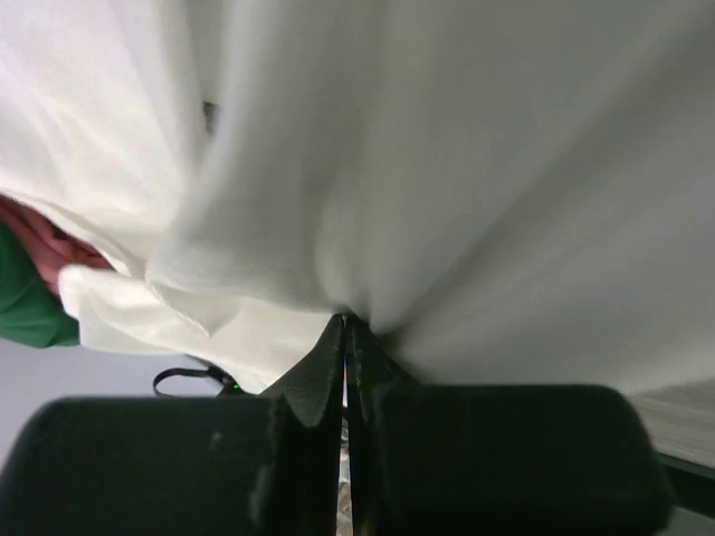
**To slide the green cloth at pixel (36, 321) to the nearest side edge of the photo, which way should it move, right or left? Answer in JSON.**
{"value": "left"}

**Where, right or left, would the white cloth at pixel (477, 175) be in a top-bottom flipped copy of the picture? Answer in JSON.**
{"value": "right"}

